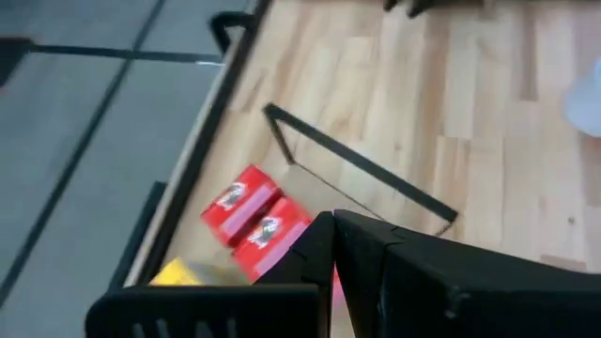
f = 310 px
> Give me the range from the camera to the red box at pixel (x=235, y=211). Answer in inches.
10.5 in
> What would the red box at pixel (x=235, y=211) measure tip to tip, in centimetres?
6.8 cm
